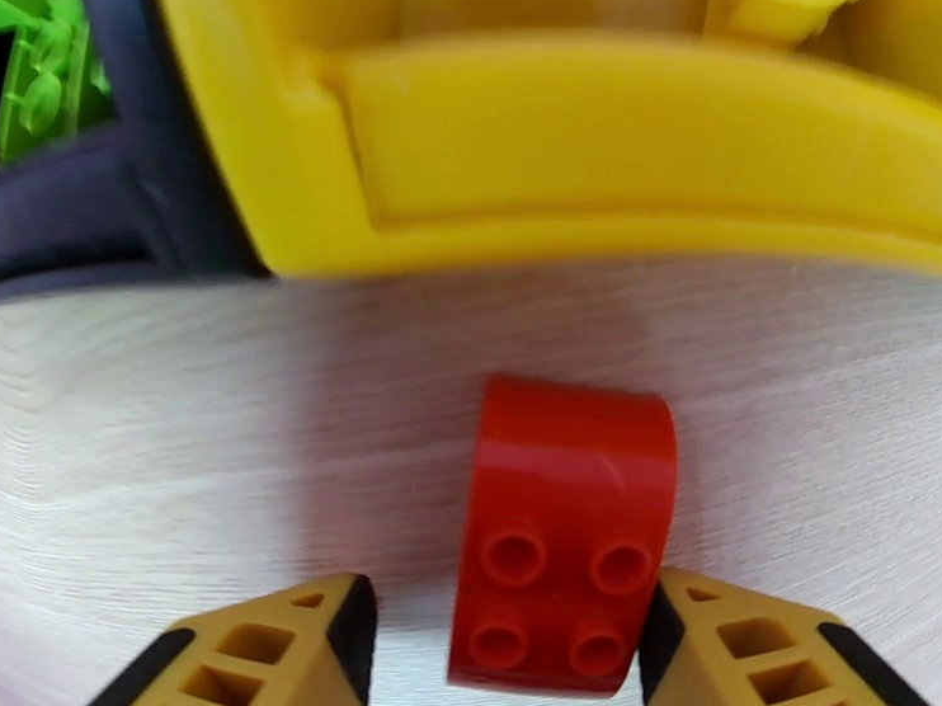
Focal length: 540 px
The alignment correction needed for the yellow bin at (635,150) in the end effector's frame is one centimetre to the right and eight centimetres up.
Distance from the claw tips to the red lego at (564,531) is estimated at three centimetres.
